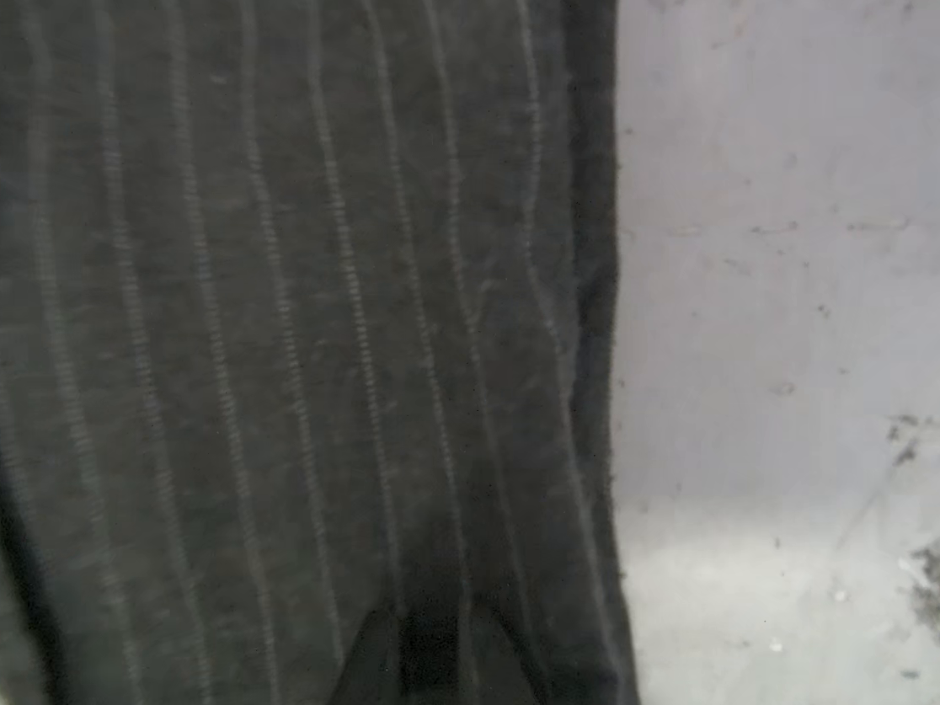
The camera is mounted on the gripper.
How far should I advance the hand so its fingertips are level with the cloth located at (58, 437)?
1.8 centimetres
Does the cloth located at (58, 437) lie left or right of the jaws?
left
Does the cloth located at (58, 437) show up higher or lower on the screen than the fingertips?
higher
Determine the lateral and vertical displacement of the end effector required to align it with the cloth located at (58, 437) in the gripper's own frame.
left 6.2 centimetres and up 2.5 centimetres
